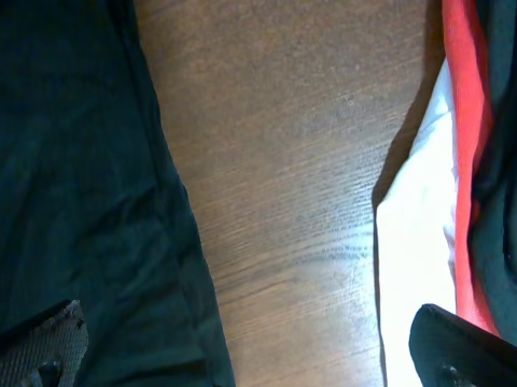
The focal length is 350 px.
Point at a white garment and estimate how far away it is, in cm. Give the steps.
Pixel: (415, 215)
Endpoints: (377, 222), (454, 224)
Size in pixels = √((454 - 377)² + (224 - 222)²) = 77 px
Physical size ≈ 4.6 cm
Depth = focal length · physical size / size in pixels = 350 · 4.6 / 77 = 20.9 cm
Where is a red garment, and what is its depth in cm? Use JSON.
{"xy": [464, 39], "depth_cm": 17.3}
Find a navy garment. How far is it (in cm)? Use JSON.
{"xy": [51, 220], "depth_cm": 20.9}
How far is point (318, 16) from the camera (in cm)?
18.2
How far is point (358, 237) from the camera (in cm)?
22.2
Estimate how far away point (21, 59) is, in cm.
18.2
